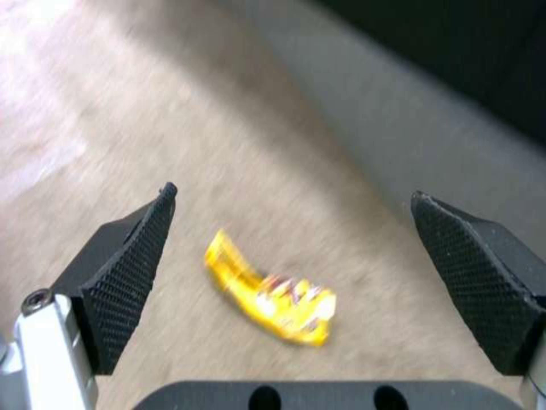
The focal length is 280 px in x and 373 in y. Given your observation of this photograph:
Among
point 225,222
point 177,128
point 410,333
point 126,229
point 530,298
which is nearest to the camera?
point 530,298

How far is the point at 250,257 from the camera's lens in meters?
0.40

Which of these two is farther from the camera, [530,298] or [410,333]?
[410,333]

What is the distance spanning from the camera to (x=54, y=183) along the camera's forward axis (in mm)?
457

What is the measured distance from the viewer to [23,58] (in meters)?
0.61

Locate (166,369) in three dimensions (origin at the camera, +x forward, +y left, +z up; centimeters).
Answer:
(32.9, 12.9, -14.3)

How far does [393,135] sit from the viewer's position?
459 millimetres

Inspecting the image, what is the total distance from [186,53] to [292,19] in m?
0.26

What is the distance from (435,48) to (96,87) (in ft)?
2.04

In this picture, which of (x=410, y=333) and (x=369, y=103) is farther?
(x=369, y=103)

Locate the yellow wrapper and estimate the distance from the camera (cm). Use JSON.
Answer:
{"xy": [273, 293], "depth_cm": 36.8}

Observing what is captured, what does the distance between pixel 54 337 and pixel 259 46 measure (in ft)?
2.29

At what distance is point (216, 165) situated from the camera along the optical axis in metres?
0.49

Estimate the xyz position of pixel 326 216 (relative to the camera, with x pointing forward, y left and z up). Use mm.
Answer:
(448, -82, -10)

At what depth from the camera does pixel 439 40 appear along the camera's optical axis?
0.36m

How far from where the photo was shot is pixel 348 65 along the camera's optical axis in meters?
0.49

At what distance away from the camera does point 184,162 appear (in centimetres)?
49.2

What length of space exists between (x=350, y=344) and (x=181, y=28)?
26.59 inches
